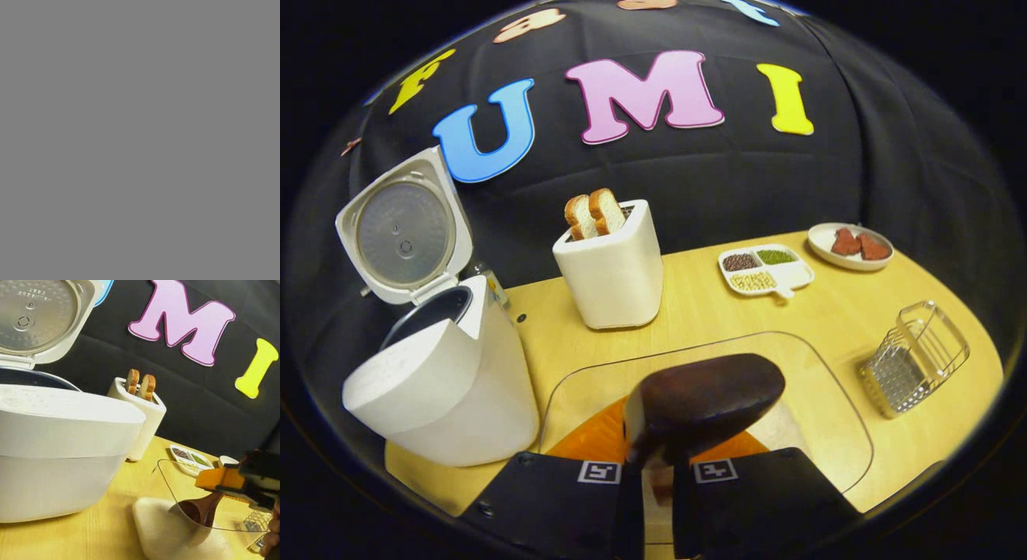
The open rice cooker at 37,449 vs the surface at 116,467: is the first one farther from the camera?
no
The surface at 153,431 vs the surface at 206,338: is the first one farther from the camera?
no
The surface at 165,501 vs the surface at 61,409: is the first one farther from the camera?
yes
